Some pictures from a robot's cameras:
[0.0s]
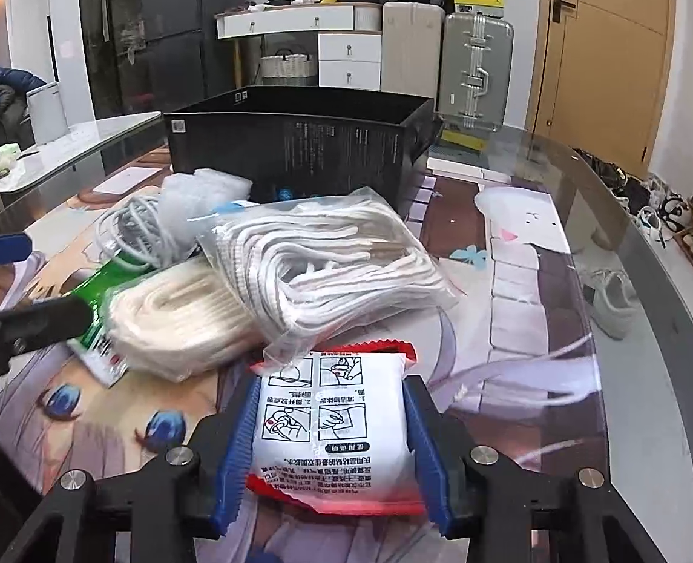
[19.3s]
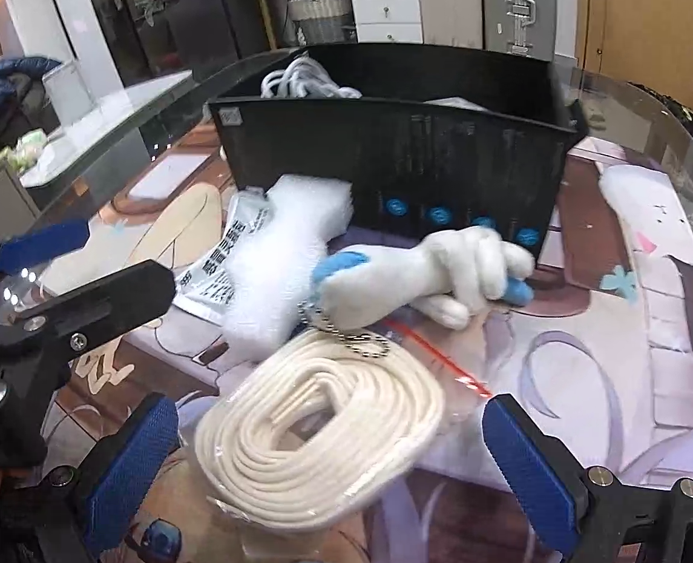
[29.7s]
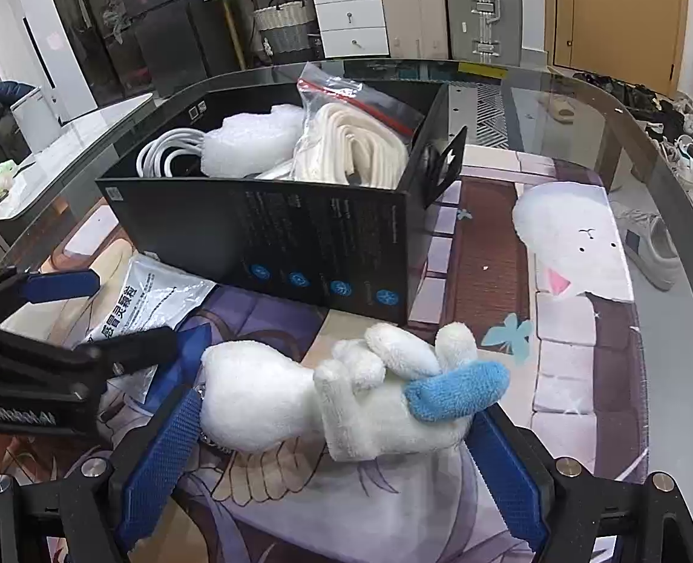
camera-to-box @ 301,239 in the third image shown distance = 15.2 centimeters.
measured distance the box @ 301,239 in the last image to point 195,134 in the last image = 10.3 centimeters.
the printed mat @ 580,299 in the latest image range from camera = 16.8 centimeters.
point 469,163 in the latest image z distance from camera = 26.0 centimeters.
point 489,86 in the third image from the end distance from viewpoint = 156.1 centimeters.
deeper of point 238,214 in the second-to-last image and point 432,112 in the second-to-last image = Point 238,214 in the second-to-last image.
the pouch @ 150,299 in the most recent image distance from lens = 19.6 centimeters.
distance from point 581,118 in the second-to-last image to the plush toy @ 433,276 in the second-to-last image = 12.1 centimeters.
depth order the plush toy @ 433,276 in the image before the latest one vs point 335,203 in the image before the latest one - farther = Point 335,203 in the image before the latest one.
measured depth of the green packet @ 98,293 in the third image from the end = 15.7 centimeters.
